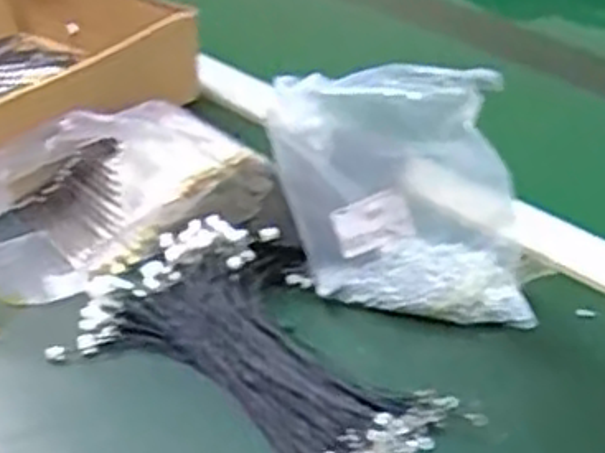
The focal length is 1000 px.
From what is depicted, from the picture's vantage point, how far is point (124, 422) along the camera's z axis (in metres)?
0.49

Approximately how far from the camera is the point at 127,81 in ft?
2.36

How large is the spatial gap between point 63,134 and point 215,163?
0.289 feet

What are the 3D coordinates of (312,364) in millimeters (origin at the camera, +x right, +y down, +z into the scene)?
(5, 72, 522)

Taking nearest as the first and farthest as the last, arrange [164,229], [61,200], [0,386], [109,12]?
[0,386], [164,229], [61,200], [109,12]

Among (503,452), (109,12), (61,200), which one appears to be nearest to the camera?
(503,452)

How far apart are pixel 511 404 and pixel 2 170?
1.086 feet

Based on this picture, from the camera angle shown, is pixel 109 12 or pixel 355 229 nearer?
pixel 355 229

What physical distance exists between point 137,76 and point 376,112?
0.29 m

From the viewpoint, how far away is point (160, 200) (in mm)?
592

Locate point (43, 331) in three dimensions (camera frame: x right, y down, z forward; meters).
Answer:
(-0.136, 0.056, 0.545)

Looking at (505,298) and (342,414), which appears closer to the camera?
(342,414)

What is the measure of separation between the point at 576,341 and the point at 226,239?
0.671 feet

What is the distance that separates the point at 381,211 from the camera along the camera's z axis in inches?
20.76

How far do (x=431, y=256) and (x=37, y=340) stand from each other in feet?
0.70

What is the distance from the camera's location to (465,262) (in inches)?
20.81

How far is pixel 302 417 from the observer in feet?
1.58

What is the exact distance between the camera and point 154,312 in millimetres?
554

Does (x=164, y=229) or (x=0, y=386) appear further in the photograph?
(x=164, y=229)

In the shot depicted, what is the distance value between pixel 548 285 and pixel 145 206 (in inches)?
9.18

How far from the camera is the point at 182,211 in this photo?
59.0 cm

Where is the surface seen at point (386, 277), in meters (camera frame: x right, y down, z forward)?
(0.047, 0.028, 0.556)

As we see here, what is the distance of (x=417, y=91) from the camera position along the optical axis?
1.582 ft
